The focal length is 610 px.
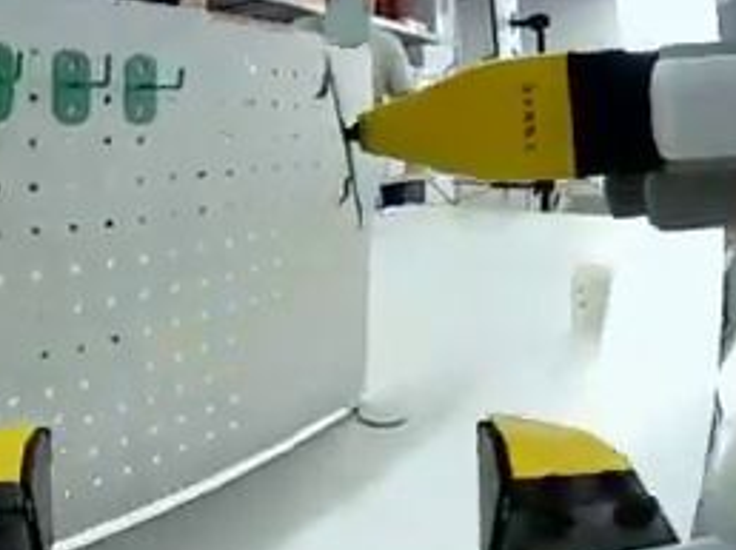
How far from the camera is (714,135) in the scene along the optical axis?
106 millimetres

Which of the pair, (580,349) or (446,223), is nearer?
(580,349)

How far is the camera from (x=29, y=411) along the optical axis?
319 millimetres

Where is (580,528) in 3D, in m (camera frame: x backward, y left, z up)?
(-0.083, -0.033, -0.040)

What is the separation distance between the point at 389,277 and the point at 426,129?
3.454 ft

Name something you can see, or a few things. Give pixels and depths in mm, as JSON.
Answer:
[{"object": "pale floor", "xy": [423, 448], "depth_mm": 548}]

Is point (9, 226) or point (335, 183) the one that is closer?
point (9, 226)

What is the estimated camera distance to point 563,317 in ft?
3.043

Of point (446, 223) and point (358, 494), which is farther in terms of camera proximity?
point (446, 223)

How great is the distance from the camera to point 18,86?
0.910 feet

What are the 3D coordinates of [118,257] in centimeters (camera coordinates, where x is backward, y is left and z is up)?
(-35.6, 15.5, 0.7)

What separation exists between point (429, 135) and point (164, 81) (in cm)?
29.0

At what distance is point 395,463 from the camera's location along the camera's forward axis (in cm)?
52.4

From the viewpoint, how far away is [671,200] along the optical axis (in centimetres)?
12.7

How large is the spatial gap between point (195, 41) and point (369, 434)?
1.284 feet

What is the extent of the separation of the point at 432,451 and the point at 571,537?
1.571 ft

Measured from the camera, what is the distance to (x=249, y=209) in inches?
17.69

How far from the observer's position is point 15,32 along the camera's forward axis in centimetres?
26.7
